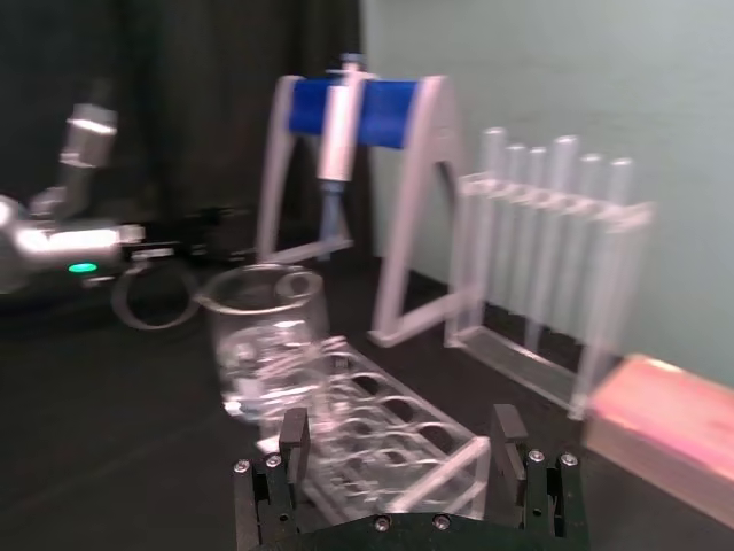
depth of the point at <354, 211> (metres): 1.10
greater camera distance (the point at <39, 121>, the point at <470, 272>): point at <39, 121>
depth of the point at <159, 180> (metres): 0.90
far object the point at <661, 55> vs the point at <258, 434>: point at <661, 55>
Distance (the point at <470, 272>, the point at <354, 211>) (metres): 0.67
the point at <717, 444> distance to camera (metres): 0.30
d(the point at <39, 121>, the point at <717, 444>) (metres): 0.97
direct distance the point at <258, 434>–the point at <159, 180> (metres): 0.69
